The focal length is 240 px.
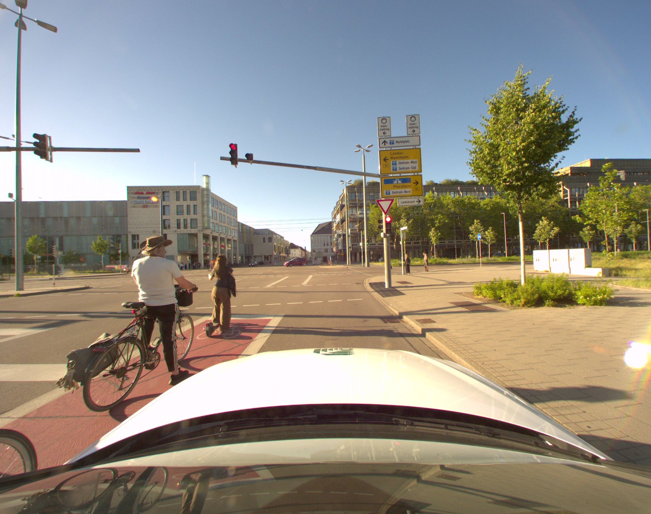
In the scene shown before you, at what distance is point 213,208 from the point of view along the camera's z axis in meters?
69.4

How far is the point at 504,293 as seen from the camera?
664 centimetres

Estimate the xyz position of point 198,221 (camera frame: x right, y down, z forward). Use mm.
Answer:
(-33421, -8446, 61617)

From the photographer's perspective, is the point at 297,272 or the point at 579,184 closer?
the point at 297,272

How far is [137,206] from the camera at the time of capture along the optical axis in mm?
60556

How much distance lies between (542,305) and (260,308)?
7462 mm

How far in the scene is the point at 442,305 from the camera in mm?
6875

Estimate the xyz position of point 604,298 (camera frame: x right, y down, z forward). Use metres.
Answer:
(6.44, 0.99, 5.71)

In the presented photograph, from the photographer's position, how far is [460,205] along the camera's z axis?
5699 cm

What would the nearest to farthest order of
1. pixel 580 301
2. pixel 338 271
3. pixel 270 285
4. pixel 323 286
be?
pixel 580 301 < pixel 323 286 < pixel 270 285 < pixel 338 271

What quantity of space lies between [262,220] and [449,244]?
54775 mm

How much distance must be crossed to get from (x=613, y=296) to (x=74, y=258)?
8432 cm

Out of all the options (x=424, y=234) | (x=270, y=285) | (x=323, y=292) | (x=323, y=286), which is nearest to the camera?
(x=323, y=292)

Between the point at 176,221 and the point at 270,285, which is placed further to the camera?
the point at 176,221

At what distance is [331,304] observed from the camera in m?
7.75

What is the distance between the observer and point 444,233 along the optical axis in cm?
5561

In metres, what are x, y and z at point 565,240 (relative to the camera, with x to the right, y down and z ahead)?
(67.63, -4.43, 69.95)

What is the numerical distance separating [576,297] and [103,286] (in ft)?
73.8

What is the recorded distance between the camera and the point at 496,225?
57.3m

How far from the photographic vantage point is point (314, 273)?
2142cm

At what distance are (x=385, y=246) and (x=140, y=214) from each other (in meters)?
62.9

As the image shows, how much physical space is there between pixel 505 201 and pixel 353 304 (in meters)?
5.68

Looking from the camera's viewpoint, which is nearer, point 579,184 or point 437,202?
point 437,202
